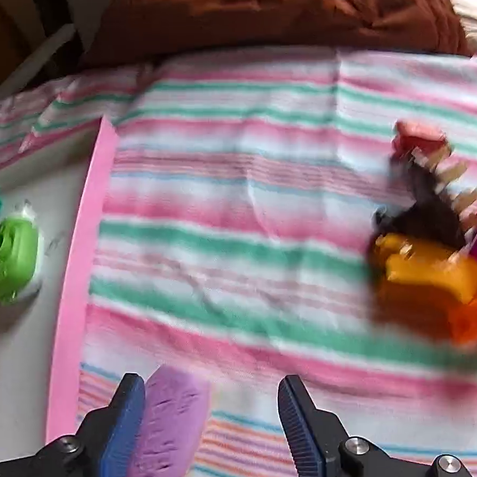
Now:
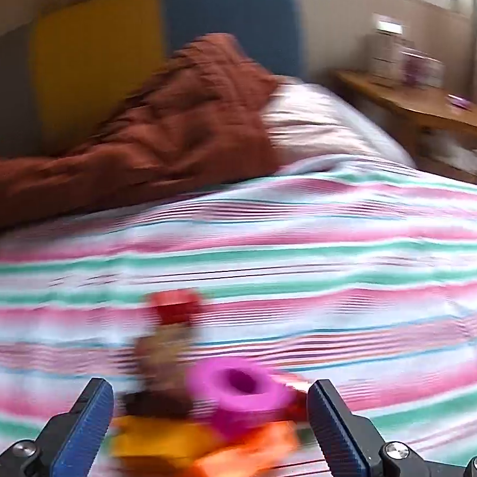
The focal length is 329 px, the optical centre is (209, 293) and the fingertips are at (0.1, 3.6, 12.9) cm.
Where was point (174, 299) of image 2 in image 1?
[423, 133]
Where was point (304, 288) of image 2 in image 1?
out of view
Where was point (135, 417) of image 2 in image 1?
[409, 239]
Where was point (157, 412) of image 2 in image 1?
[428, 238]
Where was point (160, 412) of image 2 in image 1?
[432, 239]
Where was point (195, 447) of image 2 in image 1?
[473, 282]
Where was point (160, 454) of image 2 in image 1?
[442, 282]
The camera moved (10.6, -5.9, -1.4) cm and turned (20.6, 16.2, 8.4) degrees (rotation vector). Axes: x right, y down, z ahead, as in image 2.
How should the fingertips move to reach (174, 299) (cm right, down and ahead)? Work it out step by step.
Same point in image 1: (423, 133)
Lens distortion: too large to triangulate
Depth ≈ 24.8 cm
Right of the camera = (x - centre x) · depth / focal length = (174 - 209) · 24.8 / 329 = -2.6 cm
Down from the camera = (y - centre y) · depth / focal length = (299 - 293) · 24.8 / 329 = 0.5 cm
From the fingertips = (right, down, depth) - fingertips = (-2.6, 0.5, 24.8) - (0.1, 3.6, 12.9) = (-2.7, -3.1, 11.9) cm
Between the fingers? no
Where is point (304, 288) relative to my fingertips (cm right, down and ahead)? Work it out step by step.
Same point in image 1: out of view, so can't triangulate
Depth ≈ 28.1 cm
Right of the camera ≈ 8.4 cm
Down from the camera ≈ -0.4 cm
From the fingertips = (right, down, depth) - fingertips = (8.4, -0.4, 28.1) - (0.1, 3.6, 12.9) = (8.3, -4.0, 15.2) cm
Between the fingers? no
